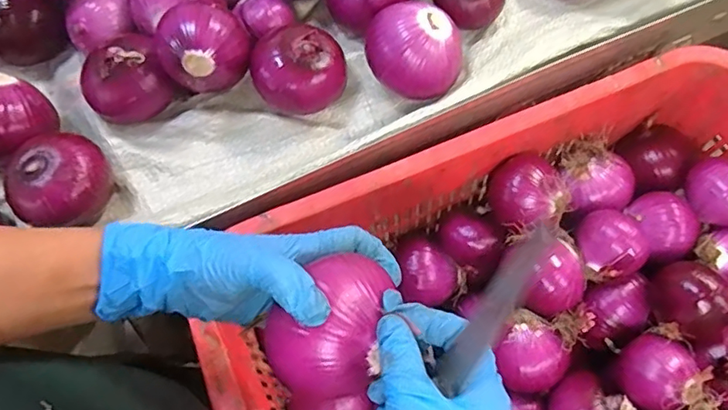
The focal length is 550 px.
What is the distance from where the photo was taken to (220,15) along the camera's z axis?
0.504 m

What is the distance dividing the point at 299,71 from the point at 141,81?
0.150m

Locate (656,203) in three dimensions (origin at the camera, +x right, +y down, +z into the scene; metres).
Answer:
(0.304, -0.002, 0.562)

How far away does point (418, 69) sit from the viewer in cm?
50.3

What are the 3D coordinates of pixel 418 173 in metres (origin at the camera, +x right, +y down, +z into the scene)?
(0.052, -0.030, 0.525)

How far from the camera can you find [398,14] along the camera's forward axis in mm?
499

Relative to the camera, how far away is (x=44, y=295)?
13.00 inches

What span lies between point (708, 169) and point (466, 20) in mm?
292

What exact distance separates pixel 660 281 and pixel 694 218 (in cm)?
8.7

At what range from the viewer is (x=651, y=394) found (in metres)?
0.500

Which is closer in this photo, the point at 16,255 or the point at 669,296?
the point at 16,255

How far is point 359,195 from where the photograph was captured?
517 mm

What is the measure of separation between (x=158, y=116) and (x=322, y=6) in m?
0.214

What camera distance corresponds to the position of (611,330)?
55.8 cm

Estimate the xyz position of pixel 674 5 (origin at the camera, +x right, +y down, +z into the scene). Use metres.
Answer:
(0.327, -0.211, 0.564)

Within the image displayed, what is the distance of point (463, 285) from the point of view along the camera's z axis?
628mm

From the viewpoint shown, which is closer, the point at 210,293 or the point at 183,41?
the point at 210,293

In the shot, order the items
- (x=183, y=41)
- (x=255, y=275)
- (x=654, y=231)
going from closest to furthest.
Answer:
(x=255, y=275) → (x=183, y=41) → (x=654, y=231)

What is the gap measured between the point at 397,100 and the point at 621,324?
32.7 centimetres

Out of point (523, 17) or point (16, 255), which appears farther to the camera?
point (523, 17)

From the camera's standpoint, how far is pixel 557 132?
56.7cm

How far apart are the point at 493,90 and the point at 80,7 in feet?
1.355

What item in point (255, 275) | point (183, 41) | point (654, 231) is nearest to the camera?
point (255, 275)
